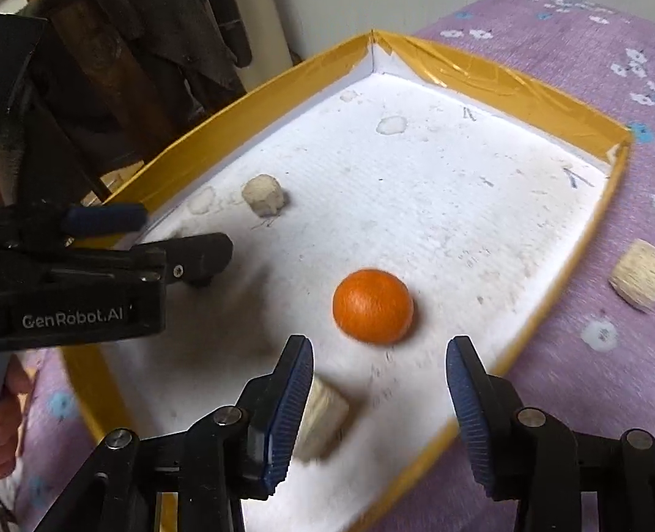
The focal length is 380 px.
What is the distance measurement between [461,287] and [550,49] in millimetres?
300

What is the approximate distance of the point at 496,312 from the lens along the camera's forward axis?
166 mm

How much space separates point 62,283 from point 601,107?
0.362m

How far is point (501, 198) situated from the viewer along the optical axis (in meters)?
0.201

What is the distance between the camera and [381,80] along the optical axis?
29.0cm

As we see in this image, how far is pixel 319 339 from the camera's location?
17.9cm

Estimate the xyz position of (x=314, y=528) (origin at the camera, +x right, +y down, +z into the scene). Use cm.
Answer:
(-0.9, 11.1, 13.1)

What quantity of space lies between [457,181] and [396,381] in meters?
0.126

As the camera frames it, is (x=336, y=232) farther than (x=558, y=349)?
Yes

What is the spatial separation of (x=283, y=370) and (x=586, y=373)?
0.447 ft

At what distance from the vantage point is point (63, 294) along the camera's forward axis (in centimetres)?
8.8

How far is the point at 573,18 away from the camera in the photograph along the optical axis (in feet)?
1.005

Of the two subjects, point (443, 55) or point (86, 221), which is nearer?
point (86, 221)

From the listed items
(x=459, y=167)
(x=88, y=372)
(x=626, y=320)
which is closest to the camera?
(x=626, y=320)

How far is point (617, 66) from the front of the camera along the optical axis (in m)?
0.255

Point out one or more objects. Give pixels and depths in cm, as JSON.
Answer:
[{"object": "pale beige chunk", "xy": [263, 195], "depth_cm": 21.5}]

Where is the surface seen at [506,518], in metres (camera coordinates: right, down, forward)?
(0.068, 0.105, 0.115)

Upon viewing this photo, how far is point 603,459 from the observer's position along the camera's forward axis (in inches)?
2.28
